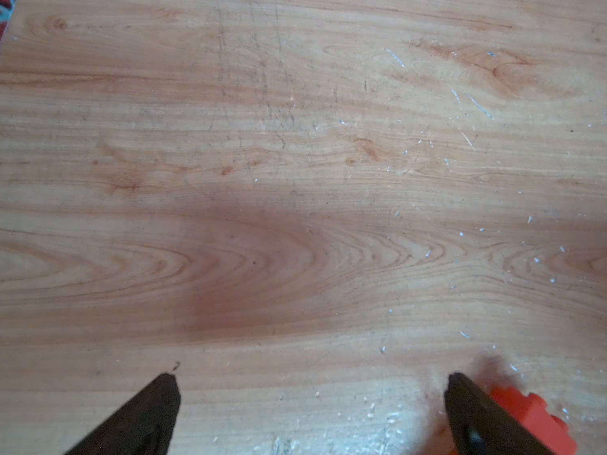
The distance separating the red brick at pixel [529, 417] from the fingertips is 14cm.
